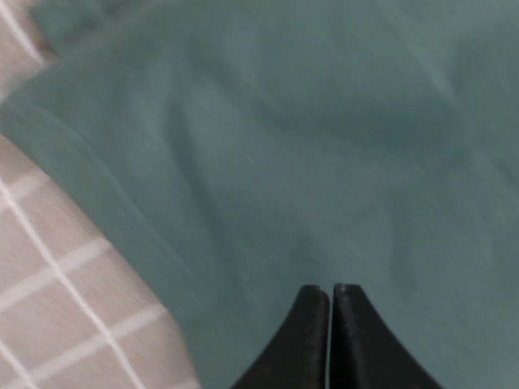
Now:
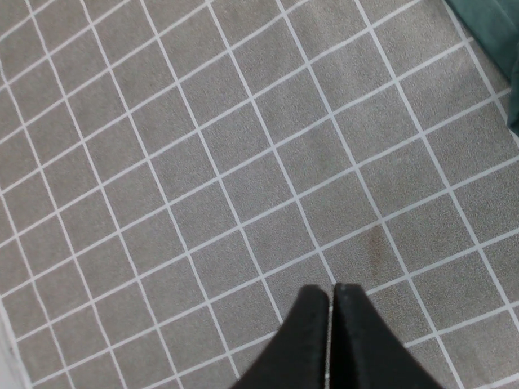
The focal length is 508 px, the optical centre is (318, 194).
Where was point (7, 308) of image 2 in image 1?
out of view
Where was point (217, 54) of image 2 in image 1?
out of view
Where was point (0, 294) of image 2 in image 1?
out of view
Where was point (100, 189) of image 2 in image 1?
out of view
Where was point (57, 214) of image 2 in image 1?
out of view
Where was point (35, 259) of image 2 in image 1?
out of view
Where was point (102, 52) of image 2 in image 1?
out of view
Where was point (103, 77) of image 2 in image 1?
out of view
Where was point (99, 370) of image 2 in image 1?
out of view
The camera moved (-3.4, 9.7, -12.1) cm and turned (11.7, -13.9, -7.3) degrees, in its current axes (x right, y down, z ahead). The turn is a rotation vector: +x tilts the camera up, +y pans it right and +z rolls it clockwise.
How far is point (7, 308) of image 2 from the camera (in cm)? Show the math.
Match in image 1: out of view, so can't triangulate
Estimated depth: about 43.1 cm
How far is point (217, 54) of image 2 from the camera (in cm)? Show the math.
Match in image 1: out of view, so can't triangulate
Estimated depth: about 36.8 cm
